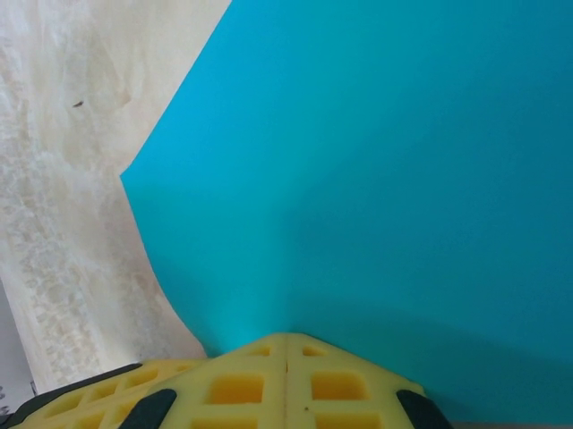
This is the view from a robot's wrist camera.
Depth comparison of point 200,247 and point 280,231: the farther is point 200,247.
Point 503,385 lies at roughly 2.4 in from the camera.
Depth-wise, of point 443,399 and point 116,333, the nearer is point 443,399.
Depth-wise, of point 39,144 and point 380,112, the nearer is point 380,112.
